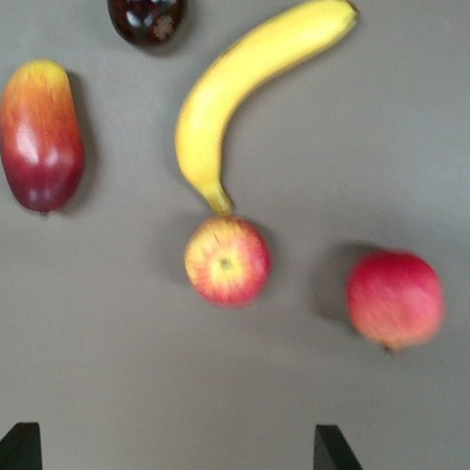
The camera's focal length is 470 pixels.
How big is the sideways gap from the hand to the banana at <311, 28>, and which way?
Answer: right: 0.089 metres
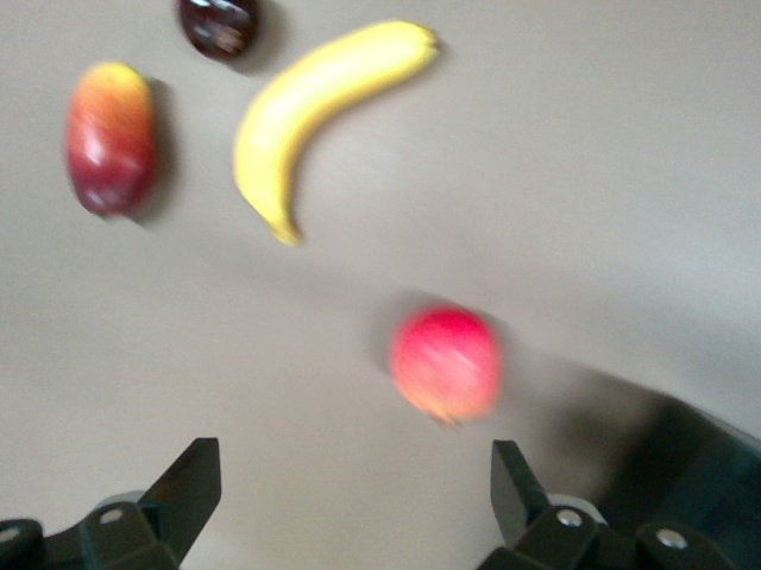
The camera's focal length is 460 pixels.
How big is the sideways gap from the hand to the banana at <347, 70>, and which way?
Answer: left: 0.016 metres
